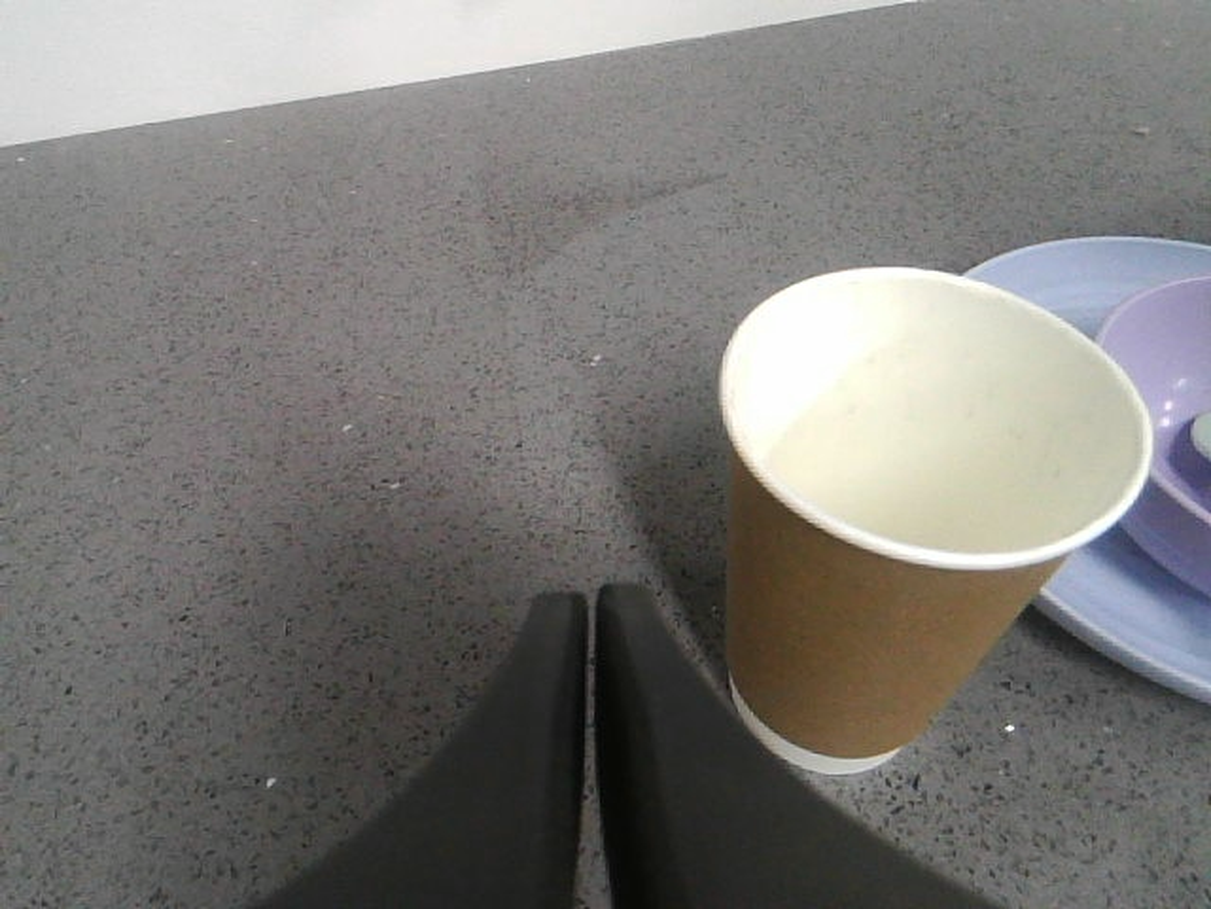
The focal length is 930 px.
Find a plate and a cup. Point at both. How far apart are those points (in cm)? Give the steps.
Plate: at (1117, 614), depth: about 30.0 cm
Cup: at (890, 570), depth: about 18.1 cm
Gap in the image plane: about 11.5 cm
Depth gap = 30.0 - 18.1 = 11.9 cm
Total distance = sqrt(gap in the image plane^2 + depth gap^2) = sqrt(11.5^2 + 11.9^2) = 16.5 cm
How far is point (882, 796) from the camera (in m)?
0.268
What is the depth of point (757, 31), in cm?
58.5
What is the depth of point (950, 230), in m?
0.438
